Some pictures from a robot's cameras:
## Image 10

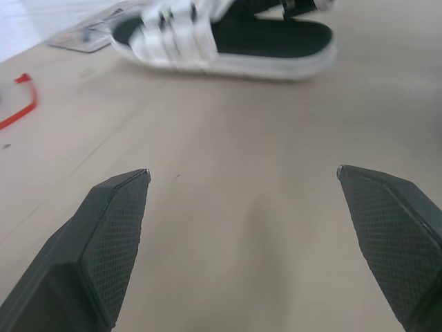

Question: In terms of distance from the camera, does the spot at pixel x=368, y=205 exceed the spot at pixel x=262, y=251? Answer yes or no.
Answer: no

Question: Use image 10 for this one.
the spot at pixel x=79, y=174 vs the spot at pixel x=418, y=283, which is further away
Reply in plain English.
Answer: The more distant is the spot at pixel x=79, y=174.

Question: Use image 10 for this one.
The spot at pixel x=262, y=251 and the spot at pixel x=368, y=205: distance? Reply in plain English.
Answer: 9 centimeters

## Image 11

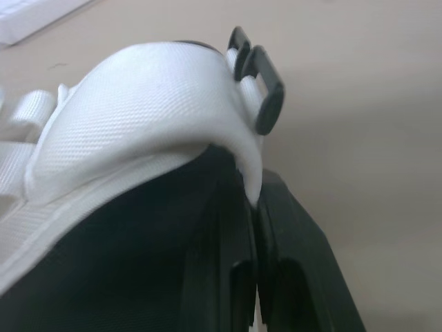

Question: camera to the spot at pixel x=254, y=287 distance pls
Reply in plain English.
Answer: 6 centimeters.

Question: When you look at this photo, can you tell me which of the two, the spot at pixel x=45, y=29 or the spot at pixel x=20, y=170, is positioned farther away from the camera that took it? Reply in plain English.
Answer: The spot at pixel x=45, y=29 is further.

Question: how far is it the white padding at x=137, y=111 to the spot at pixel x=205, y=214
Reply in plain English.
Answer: It's about 3 centimeters.

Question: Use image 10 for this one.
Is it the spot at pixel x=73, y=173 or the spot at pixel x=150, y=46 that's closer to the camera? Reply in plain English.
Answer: Closer: the spot at pixel x=73, y=173

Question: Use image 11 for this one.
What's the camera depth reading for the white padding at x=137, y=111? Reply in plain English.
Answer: Its depth is about 7 centimeters.

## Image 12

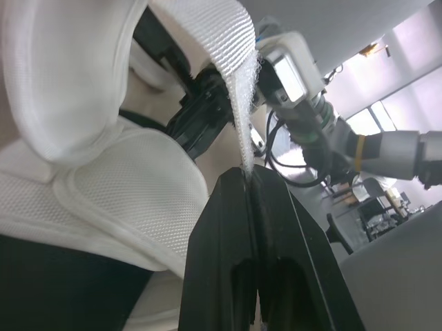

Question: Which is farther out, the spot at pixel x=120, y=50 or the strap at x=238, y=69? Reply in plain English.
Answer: The spot at pixel x=120, y=50 lies farther out.

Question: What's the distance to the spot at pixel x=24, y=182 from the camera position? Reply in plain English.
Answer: Its depth is about 12 centimeters.

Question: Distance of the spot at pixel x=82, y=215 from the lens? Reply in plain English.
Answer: Its depth is about 11 centimeters.

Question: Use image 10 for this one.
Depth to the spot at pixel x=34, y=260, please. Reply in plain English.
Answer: I'd say 6 centimeters.

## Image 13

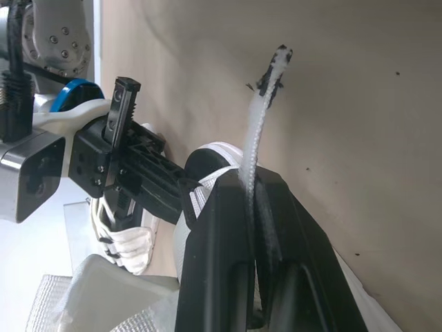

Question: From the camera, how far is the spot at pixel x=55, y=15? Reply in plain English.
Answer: The spot at pixel x=55, y=15 sits about 21 centimeters away.

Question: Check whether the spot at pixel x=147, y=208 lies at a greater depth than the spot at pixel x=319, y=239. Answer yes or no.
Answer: yes

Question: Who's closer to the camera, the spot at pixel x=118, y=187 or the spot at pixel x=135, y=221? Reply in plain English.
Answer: The spot at pixel x=118, y=187 is in front.

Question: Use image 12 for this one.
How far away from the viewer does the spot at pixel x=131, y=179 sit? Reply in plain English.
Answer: Looks like 13 centimeters.

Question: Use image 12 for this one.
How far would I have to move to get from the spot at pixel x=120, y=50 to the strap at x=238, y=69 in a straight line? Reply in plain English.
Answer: It comes to 9 centimeters.

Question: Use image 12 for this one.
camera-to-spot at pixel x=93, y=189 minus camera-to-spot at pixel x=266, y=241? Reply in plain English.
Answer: by 6 centimeters

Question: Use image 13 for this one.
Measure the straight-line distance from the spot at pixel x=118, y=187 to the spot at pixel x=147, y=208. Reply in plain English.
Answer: I get 3 centimeters.

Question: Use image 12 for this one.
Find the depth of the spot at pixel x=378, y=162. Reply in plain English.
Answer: Its depth is about 35 centimeters.

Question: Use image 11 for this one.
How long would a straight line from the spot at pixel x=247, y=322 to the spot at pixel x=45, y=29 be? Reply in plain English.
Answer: Straight line: 37 centimeters.

